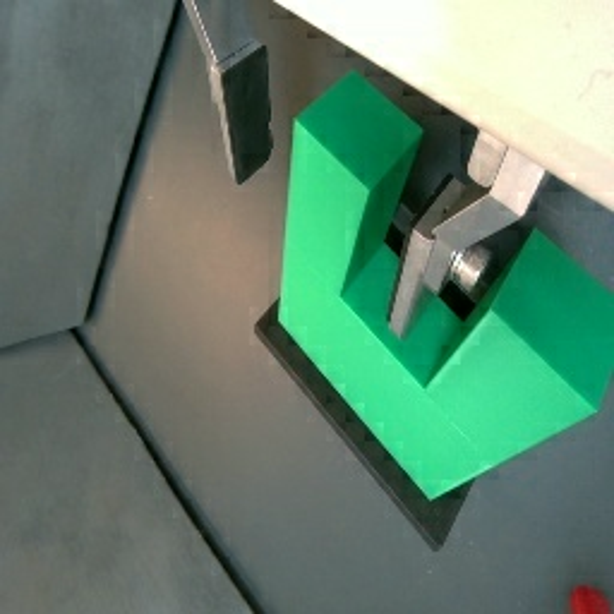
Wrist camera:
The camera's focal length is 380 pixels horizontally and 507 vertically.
Say the depth of the surface at (399, 459). I need it in metres. Round it.
=> Seen from the camera, the surface at (399, 459) lies at a depth of 0.18 meters.
Does the gap between the lens and the surface at (61, 248) exceed 0.2 meters? Answer yes or no.
=> yes
Okay, the surface at (164, 130) versus the surface at (418, 524): which one's closer to the camera?
=> Measured from the camera, the closer of the surface at (164, 130) and the surface at (418, 524) is the surface at (418, 524).
If you measured straight from the surface at (399, 459) to the surface at (418, 524) with a ruler, what would you get? I need it in metres. Round it.
=> Straight-line distance, the surface at (399, 459) to the surface at (418, 524): 0.02 meters.
